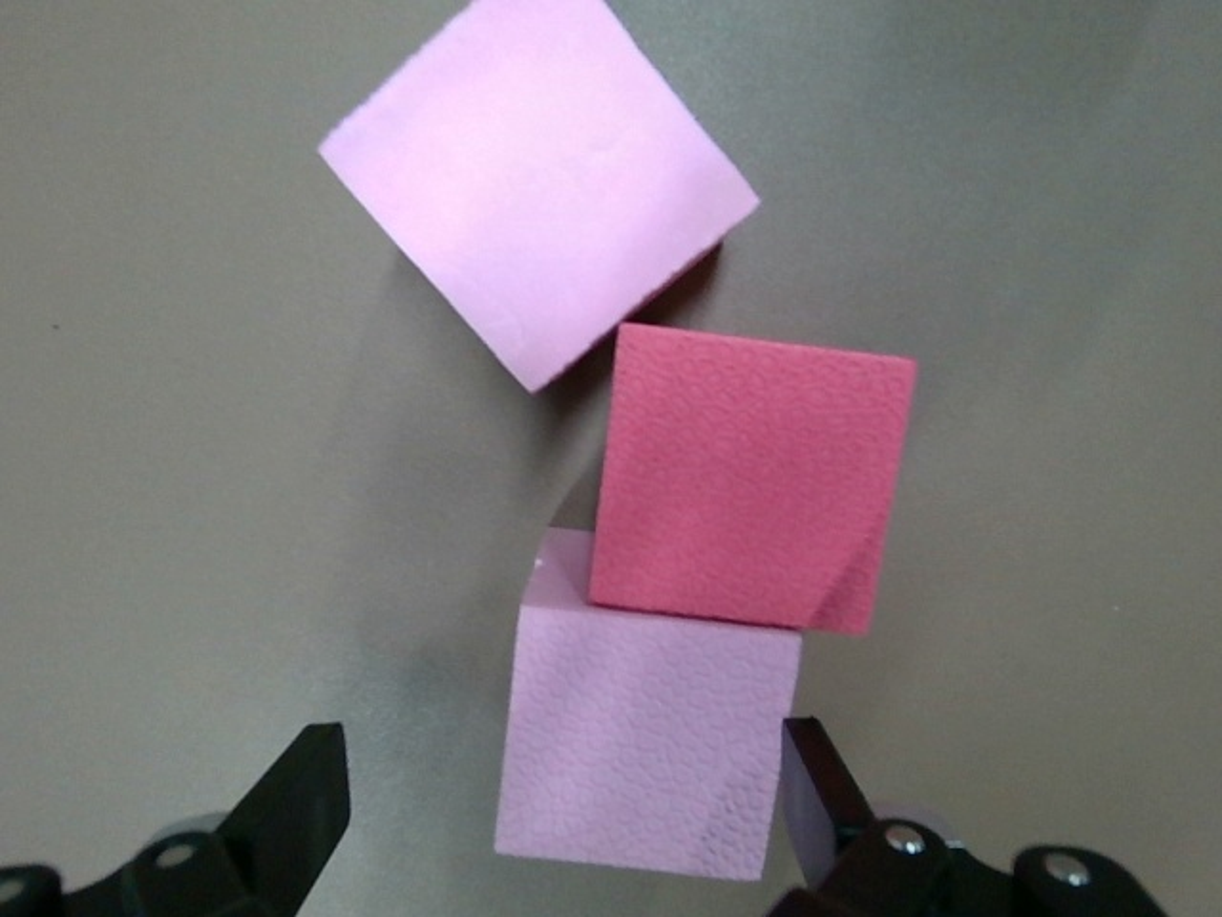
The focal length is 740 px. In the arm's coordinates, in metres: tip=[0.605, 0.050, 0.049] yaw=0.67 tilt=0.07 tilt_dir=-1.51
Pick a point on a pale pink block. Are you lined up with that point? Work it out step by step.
Pale pink block: at (527, 157)
Spot straight below the gripper: (566, 730)
Gap right in the image ~ -0.003 m
Gap up in the image ~ 0.119 m
Image right, in the arm's axes = (cos(yaw), sin(yaw)) = (cos(0.67), sin(0.67)) = (0.784, 0.621)
Image up, in the arm's axes = (-sin(yaw), cos(yaw)) = (-0.621, 0.784)
Move = gap right * image right + gap up * image up = -0.003 * (0.784, 0.621) + 0.119 * (-0.621, 0.784) = (-0.076, 0.091) m
Goal = tip + move = (0.605, 0.050) + (-0.076, 0.091) = (0.529, 0.141) m
Distance to move = sqrt((-0.076)**2 + 0.091**2) = 0.119 m
Lined up (within 0.02 m)? 0.119 >= 0.02, so no
